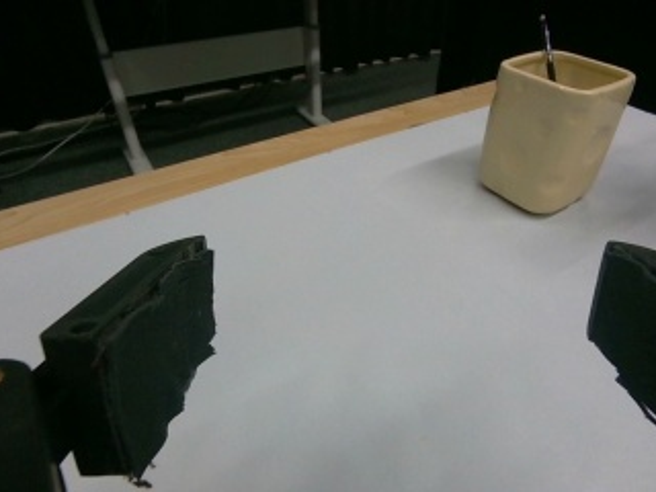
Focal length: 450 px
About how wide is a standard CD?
A standard CD is about 12 centimetres across.

Which one is more in the foreground, the surface at (484, 337) or the surface at (620, 460)?
the surface at (620, 460)

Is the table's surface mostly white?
Yes, it is

Tell me how far into the scene the cup at (554, 130) sits, measured from the camera.
0.318 meters

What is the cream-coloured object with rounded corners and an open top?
A cup

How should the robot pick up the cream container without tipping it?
Grip it gently by its opposite sides and keep it upright as you lift.

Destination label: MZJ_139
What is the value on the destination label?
MZJ_139

